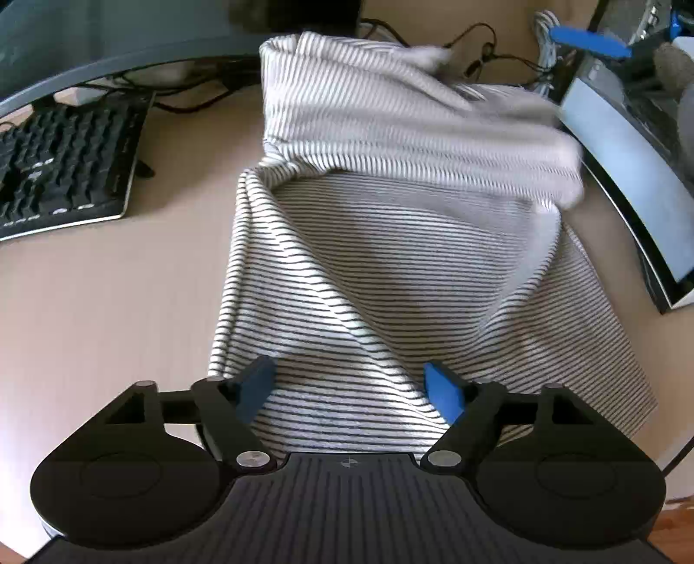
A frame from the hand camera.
Between pixel (191, 231) and pixel (244, 444), the one that comes first in depth is pixel (244, 444).
The camera is separated from pixel (479, 238) by 222 mm.
Relative to the camera, pixel (168, 51) sits at a depth of 170 mm.
Between pixel (119, 152) and pixel (293, 338), the greater distance from the camera belongs to pixel (119, 152).
From where the picture was taken, pixel (456, 194) is about 243 mm away.
The straight-line distance between pixel (244, 444) and pixel (293, 338) is 95 mm.
